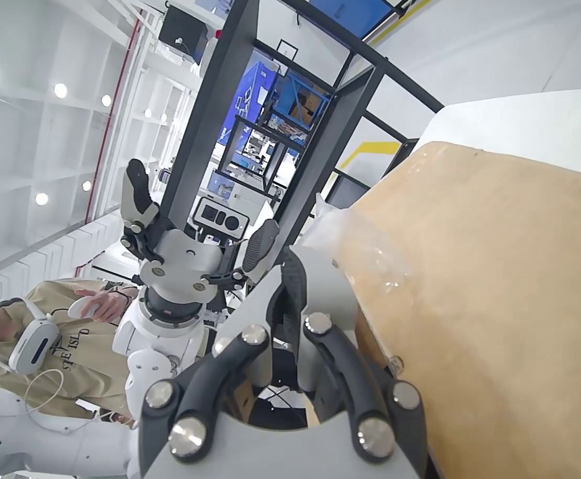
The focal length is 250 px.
The camera's distance to the surface at 297,97 comes out to 3.68m.
The estimated distance from the surface at 297,97 to the surface at 361,392 is 4.13m.
distance from the surface at 218,98 to the surface at 191,407 is roughly 0.74m
Going straight from the surface at 306,308 to the surface at 145,379 covers 0.33m.
The surface at 361,392 and the surface at 145,379 differ in depth, and the closer of them is the surface at 361,392.
The depth of the surface at 306,308 minus the depth of the surface at 191,407 comes out to 0.03m.
